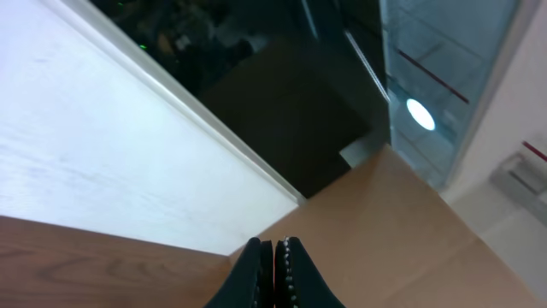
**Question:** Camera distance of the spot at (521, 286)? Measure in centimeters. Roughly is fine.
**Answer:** Somewhere near 76 cm.

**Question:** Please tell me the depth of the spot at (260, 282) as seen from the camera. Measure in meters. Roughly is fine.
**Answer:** Maybe 0.07 m.

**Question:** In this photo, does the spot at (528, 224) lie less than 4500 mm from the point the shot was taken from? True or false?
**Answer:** True.

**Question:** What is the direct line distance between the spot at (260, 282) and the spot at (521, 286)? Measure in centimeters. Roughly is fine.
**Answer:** About 102 cm, straight-line.

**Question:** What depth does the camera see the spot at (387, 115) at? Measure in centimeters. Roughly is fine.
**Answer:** Around 107 cm.

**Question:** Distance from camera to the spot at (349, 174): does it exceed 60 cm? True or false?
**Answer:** True.

